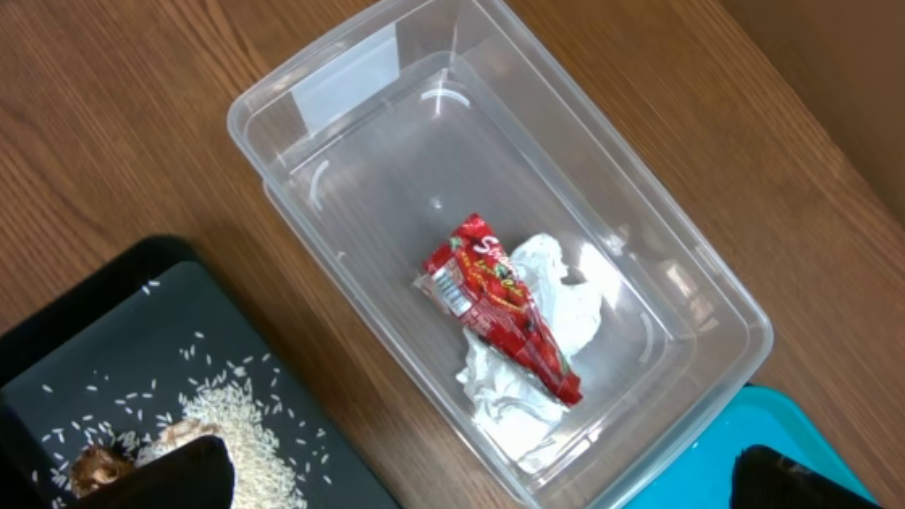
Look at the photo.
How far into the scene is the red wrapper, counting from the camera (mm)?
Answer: 337 millimetres
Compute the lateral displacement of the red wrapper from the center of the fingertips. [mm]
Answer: Left by 7 millimetres
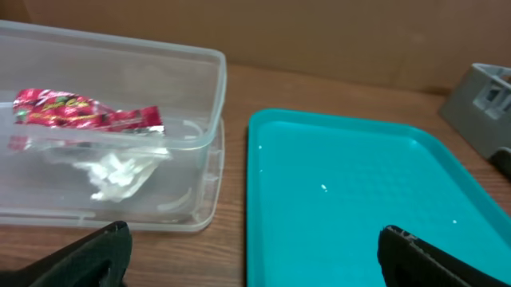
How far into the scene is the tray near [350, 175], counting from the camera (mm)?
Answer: 328 millimetres
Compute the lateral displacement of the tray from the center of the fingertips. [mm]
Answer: Right by 118 millimetres
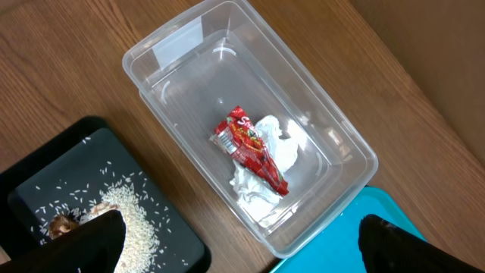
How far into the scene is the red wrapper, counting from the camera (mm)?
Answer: 337 millimetres
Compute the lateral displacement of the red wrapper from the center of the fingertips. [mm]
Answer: Left by 9 millimetres
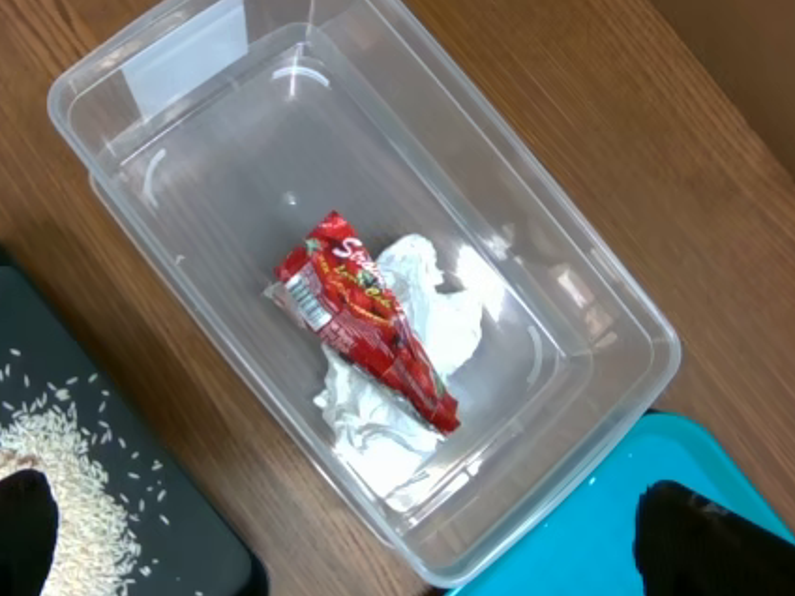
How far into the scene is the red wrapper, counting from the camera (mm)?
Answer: 337 millimetres
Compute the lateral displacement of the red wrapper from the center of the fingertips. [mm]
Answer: Left by 7 millimetres
